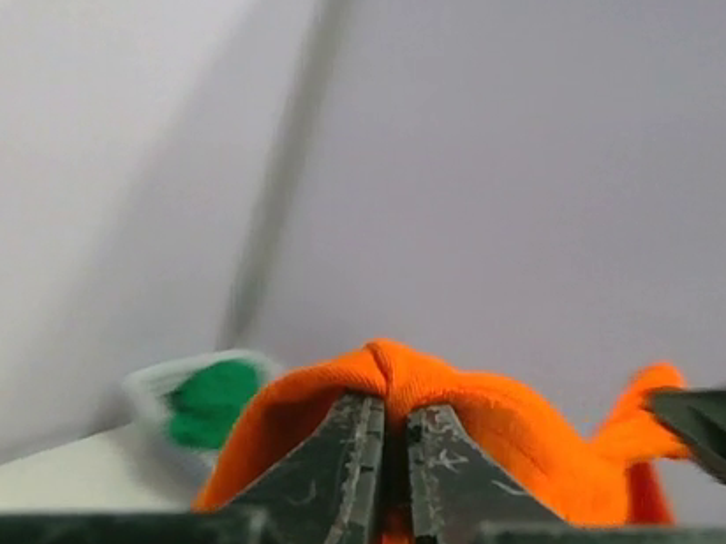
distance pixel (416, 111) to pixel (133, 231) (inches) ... 16
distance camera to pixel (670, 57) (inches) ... 34
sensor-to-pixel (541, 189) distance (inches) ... 38
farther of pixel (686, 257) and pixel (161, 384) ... pixel (161, 384)
